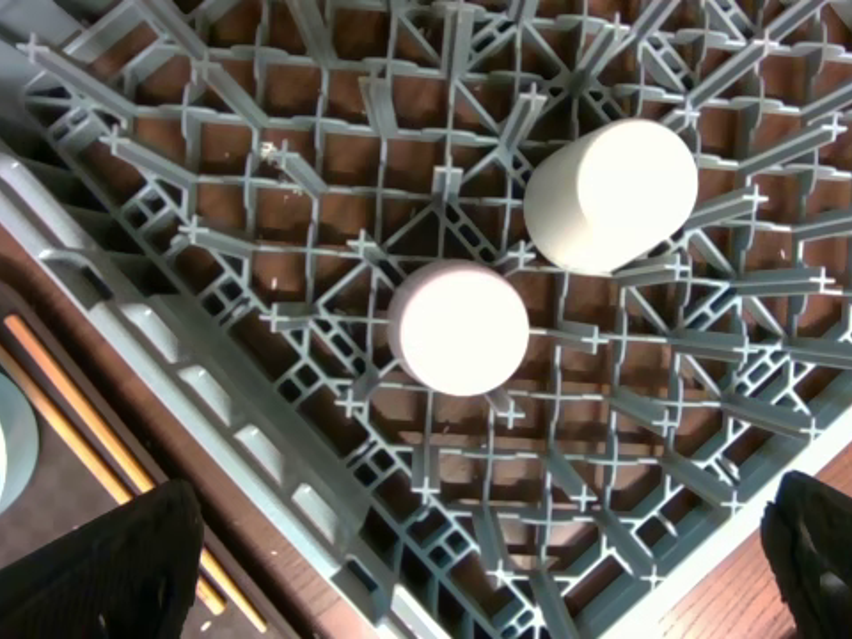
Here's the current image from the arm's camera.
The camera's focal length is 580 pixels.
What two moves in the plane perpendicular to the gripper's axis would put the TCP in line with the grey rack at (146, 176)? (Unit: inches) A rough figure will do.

8 inches to the left, 0 inches up

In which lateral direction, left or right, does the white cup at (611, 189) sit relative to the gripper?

right

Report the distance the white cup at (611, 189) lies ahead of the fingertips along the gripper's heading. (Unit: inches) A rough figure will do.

7 inches

